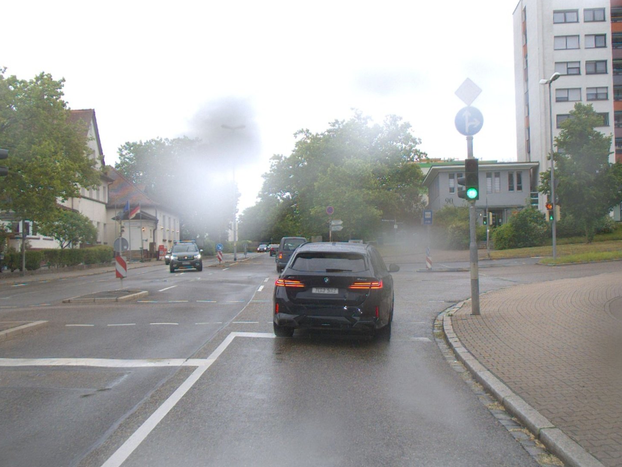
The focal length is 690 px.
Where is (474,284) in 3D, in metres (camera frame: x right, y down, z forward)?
(5.88, 1.75, 24.88)

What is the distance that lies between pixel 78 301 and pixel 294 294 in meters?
9.16

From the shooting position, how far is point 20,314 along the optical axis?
14435 millimetres

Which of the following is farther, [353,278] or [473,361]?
[353,278]

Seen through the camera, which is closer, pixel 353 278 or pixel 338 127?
pixel 353 278

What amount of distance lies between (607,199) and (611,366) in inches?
1980

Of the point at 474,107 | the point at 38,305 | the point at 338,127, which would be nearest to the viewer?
the point at 474,107

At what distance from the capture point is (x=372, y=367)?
32.4 feet

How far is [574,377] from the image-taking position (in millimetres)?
7351

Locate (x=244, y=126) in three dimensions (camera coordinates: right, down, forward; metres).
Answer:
(-5.31, -8.20, 56.15)

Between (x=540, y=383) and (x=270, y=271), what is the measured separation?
435 cm

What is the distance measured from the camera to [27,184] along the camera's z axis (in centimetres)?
3690

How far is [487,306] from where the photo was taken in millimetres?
16070

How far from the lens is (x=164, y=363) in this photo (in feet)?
28.3

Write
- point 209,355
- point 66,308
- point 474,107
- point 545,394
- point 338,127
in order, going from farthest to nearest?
point 338,127, point 66,308, point 474,107, point 209,355, point 545,394

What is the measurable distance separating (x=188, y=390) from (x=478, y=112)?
953 cm

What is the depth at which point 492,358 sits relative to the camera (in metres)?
8.72

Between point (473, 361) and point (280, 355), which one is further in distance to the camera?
point (280, 355)

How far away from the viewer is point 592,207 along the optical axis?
53214 millimetres

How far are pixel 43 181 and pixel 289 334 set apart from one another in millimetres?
28360

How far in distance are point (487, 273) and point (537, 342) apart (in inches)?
883

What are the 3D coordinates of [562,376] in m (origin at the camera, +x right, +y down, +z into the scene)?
(2.72, 1.47, 7.44)

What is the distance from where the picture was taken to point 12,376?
25.6 ft
